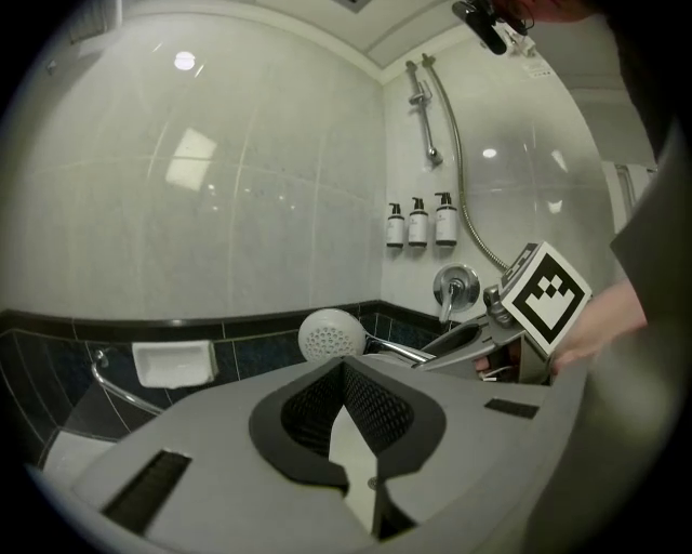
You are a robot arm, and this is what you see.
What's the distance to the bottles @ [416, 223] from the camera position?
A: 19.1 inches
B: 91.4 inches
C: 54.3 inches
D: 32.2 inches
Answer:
A: 19.1 inches
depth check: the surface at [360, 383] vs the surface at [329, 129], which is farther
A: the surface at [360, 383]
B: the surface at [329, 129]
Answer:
B: the surface at [329, 129]
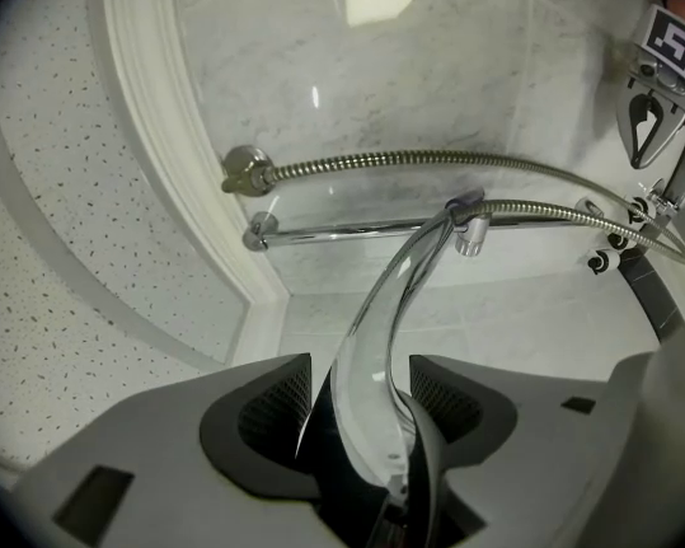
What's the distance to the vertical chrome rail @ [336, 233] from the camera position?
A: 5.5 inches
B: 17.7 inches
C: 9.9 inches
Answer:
C: 9.9 inches
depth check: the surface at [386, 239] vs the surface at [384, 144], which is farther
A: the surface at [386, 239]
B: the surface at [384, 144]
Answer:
A: the surface at [386, 239]
